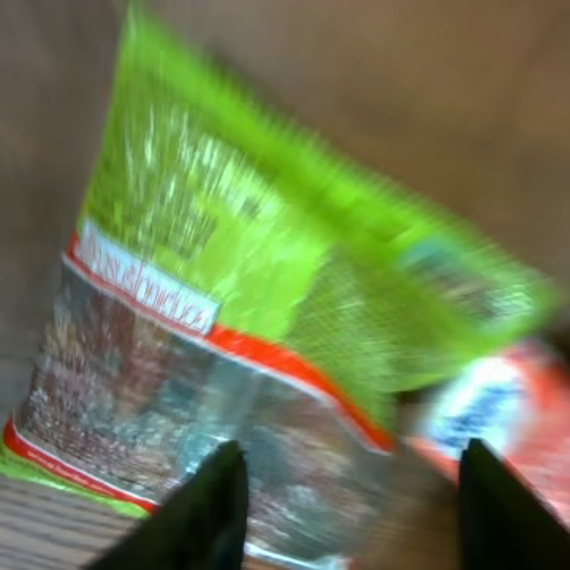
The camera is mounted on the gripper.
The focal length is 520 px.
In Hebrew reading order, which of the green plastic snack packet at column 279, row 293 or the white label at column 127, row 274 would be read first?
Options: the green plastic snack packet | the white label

the green plastic snack packet

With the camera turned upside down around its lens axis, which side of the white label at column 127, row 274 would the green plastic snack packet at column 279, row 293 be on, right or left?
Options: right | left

left

